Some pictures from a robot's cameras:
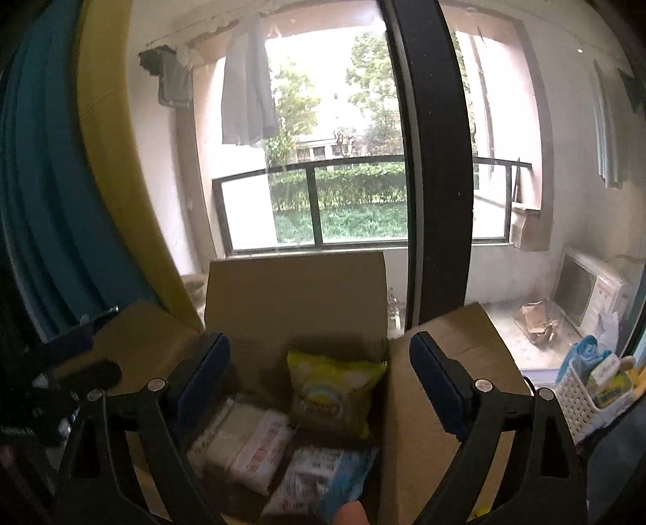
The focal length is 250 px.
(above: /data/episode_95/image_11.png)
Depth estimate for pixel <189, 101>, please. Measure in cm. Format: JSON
{"estimate_cm": 119.4}
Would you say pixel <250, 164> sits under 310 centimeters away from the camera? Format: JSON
{"estimate": true}
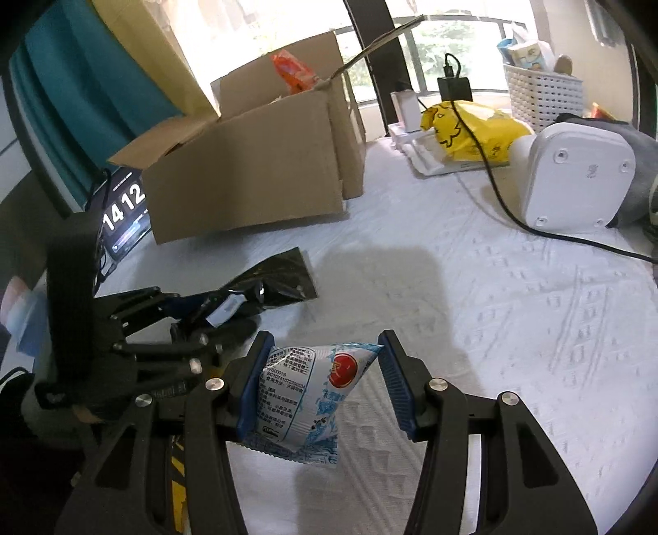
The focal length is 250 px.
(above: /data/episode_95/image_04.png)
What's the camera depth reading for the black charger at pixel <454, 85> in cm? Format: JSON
{"estimate_cm": 24.4}
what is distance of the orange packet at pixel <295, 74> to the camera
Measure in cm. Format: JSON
{"estimate_cm": 24.1}
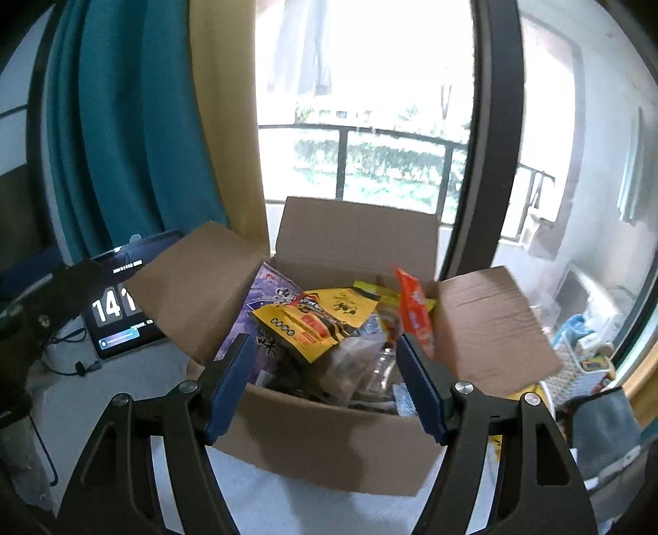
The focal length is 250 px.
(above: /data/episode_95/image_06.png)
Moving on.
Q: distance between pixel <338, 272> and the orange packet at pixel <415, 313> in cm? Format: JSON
{"estimate_cm": 17.7}
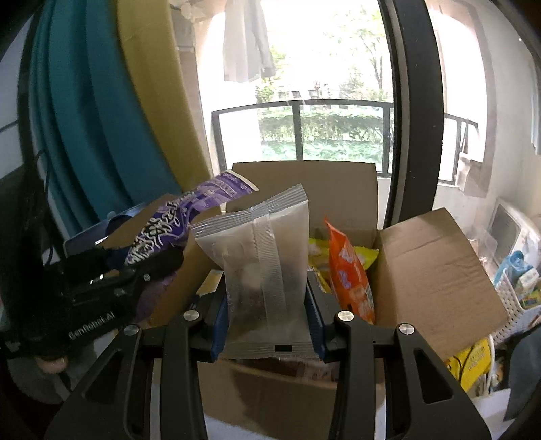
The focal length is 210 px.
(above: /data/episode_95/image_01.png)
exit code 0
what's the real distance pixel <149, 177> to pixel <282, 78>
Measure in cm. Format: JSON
{"estimate_cm": 159.5}
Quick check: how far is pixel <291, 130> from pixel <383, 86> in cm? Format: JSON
{"estimate_cm": 90.1}
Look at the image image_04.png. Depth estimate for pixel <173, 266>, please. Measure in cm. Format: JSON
{"estimate_cm": 31.6}
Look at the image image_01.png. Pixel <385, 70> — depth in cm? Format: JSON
{"estimate_cm": 112.4}
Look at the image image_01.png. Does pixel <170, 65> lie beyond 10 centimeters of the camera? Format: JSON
{"estimate": true}
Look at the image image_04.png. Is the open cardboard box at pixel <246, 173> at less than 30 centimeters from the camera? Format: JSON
{"estimate": true}
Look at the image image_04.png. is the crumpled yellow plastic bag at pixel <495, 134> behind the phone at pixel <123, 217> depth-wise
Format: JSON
{"estimate": false}
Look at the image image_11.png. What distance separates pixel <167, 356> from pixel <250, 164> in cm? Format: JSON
{"estimate_cm": 172.7}
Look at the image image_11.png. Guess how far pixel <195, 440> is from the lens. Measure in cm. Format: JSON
{"estimate_cm": 24.6}
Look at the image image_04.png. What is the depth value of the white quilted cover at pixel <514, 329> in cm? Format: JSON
{"estimate_cm": 12.0}
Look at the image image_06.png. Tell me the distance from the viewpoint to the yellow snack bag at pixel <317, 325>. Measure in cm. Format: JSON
{"estimate_cm": 27.6}
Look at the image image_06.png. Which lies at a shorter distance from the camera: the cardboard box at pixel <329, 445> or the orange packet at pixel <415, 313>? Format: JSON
{"estimate": "cardboard box"}
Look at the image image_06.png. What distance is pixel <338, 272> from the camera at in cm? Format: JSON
{"estimate_cm": 40.5}
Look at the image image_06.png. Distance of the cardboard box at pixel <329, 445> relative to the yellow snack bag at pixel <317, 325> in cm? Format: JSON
{"estimate_cm": 13.0}
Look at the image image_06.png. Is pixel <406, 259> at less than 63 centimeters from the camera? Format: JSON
{"estimate": true}
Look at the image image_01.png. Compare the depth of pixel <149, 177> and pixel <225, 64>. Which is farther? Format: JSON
{"estimate": "pixel <225, 64>"}
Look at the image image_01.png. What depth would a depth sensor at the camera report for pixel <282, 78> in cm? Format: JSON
{"estimate_cm": 143.1}
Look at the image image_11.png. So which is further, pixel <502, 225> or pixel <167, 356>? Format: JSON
{"estimate": "pixel <502, 225>"}
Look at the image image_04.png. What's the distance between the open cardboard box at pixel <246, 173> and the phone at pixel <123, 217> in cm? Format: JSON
{"estimate_cm": 42.0}
